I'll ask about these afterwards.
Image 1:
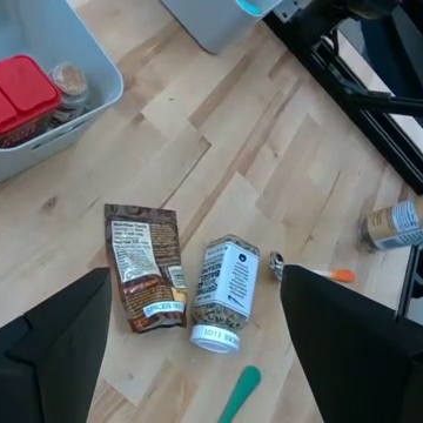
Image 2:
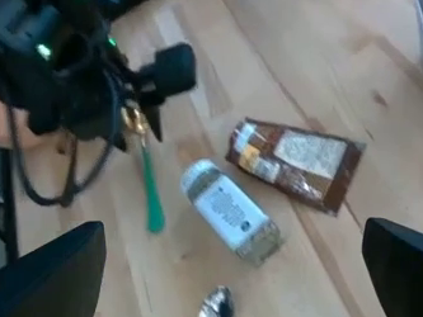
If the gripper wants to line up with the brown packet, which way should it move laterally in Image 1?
left
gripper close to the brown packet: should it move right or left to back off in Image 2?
left
